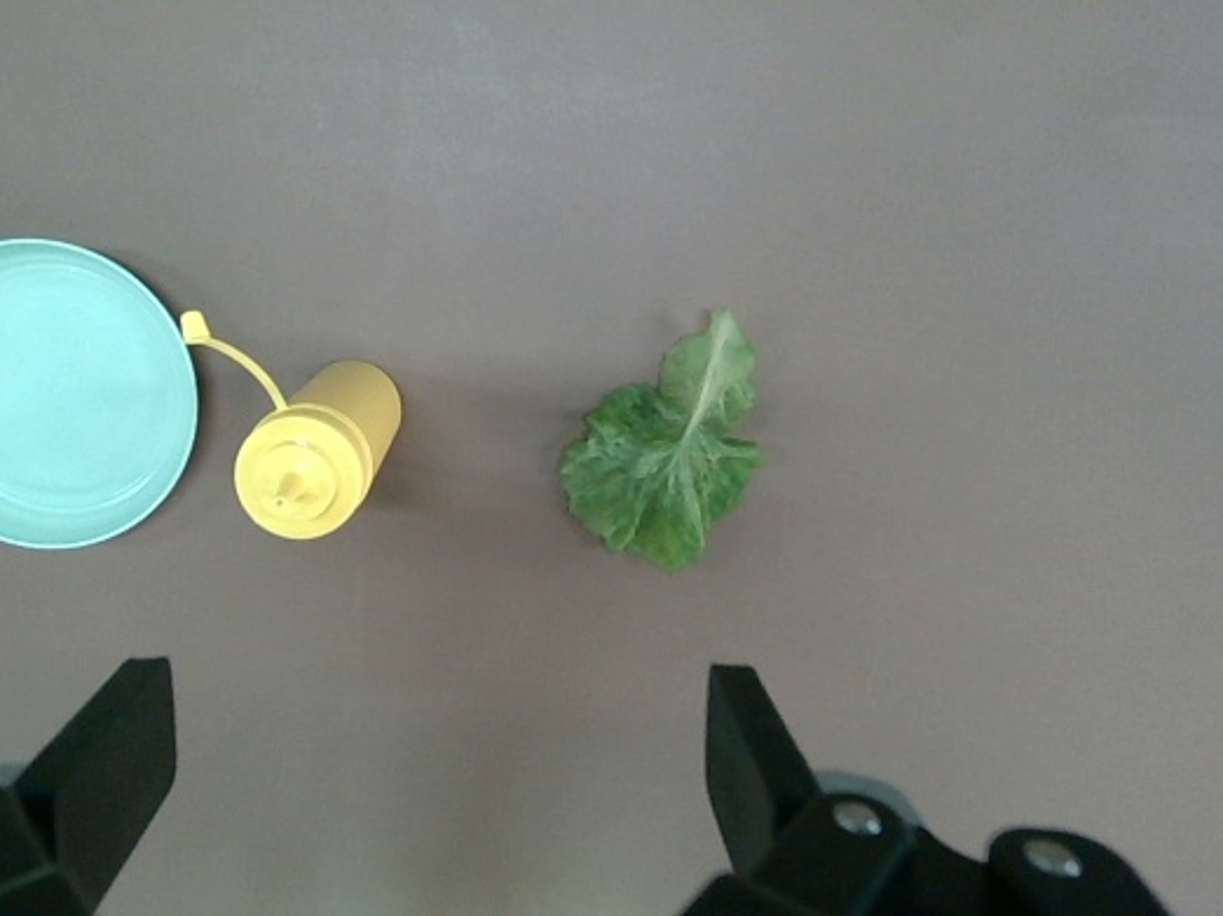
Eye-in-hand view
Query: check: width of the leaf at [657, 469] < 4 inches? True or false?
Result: False.
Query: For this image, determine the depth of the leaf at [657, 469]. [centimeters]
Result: 58.1 centimeters.
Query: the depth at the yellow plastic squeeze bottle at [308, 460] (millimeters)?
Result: 422 millimeters.
